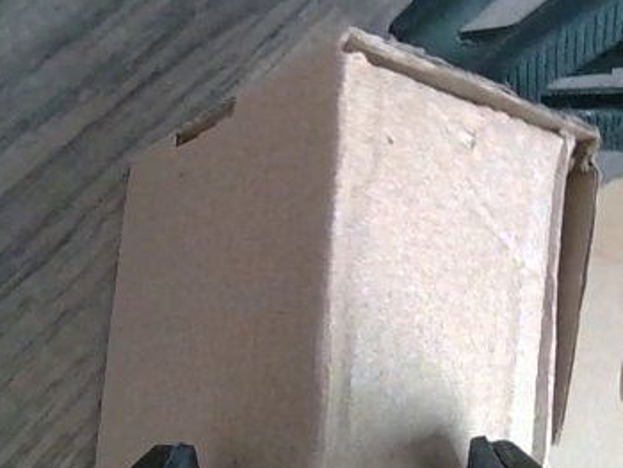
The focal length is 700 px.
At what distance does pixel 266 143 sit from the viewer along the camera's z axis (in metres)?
0.103

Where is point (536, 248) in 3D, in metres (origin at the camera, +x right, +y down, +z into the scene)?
(0.034, 0.002, 0.106)

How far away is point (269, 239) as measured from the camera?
0.099 metres

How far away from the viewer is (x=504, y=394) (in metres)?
0.100

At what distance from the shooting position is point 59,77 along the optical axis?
6.14 inches

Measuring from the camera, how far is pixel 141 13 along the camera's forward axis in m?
0.168

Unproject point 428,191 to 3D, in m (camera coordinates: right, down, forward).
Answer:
(0.016, -0.006, 0.095)

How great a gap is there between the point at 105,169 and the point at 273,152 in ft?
0.240

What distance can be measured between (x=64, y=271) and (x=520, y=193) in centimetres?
10.0

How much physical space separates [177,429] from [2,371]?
0.050 meters

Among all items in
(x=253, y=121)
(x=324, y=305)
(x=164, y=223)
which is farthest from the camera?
(x=164, y=223)

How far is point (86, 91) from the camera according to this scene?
159 millimetres

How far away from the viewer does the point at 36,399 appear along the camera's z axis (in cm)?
14.9

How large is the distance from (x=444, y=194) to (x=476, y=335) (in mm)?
20

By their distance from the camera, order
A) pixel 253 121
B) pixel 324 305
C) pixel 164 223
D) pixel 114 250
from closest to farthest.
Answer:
pixel 324 305, pixel 253 121, pixel 164 223, pixel 114 250

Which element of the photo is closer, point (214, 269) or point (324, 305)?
point (324, 305)

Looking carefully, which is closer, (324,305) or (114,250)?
(324,305)

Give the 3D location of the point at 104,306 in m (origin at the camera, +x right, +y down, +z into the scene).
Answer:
(-0.047, 0.016, 0.158)

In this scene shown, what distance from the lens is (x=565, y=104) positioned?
0.419 ft

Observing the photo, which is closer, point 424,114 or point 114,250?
point 424,114

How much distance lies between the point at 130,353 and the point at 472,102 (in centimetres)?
8.6

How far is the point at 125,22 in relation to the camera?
6.50 inches

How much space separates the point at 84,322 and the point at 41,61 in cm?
5.8
